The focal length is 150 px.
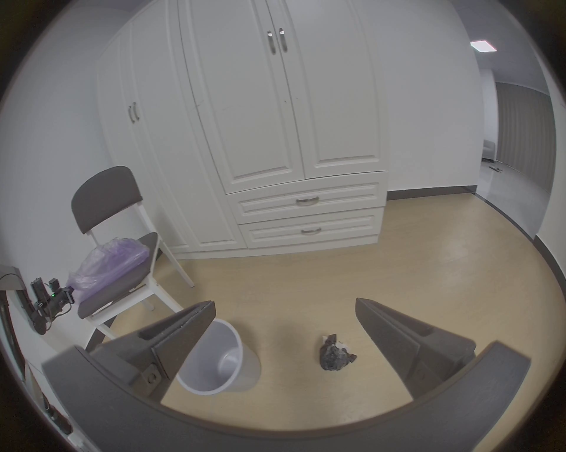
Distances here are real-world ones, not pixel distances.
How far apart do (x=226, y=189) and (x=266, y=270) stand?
49.6cm

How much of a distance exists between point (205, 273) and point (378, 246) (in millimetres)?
1113

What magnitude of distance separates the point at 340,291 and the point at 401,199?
3.780 ft

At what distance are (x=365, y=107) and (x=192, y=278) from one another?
1319 millimetres

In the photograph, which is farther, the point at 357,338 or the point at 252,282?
the point at 252,282

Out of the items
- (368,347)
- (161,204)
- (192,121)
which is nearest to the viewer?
(368,347)

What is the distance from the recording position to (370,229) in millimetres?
778

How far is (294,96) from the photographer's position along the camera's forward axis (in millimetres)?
478

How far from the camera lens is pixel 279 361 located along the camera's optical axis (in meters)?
0.450

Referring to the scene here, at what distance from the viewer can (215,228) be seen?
0.868 m

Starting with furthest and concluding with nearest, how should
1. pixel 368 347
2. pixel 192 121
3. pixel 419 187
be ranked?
pixel 419 187 → pixel 192 121 → pixel 368 347

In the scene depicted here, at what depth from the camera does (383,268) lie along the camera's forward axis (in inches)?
27.14

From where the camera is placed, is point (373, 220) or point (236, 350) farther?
point (373, 220)

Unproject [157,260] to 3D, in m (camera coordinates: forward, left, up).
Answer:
(1.152, 1.166, -0.318)

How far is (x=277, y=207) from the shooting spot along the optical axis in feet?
2.474

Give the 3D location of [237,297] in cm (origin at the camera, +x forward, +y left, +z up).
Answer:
(73.4, 24.0, -37.0)

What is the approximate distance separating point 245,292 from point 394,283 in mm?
743

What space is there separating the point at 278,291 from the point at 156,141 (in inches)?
39.24

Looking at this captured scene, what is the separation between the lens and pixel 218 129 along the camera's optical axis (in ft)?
1.843

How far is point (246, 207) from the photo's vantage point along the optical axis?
765mm

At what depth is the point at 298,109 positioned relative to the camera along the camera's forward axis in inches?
19.92

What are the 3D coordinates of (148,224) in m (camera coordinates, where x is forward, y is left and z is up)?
(0.587, 0.649, 0.008)
